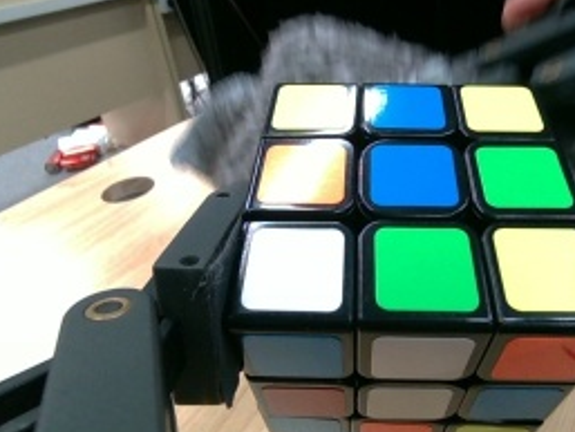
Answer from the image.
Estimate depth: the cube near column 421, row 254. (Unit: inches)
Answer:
3.2 inches.
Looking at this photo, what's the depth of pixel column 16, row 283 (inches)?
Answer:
15.0 inches.
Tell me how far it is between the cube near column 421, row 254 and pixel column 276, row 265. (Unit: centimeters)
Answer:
2.5 centimeters.
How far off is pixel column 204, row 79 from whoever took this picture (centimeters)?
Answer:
201.5 centimeters.
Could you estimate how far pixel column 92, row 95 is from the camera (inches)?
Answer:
67.8 inches.
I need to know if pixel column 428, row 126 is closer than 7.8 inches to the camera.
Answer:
Yes.
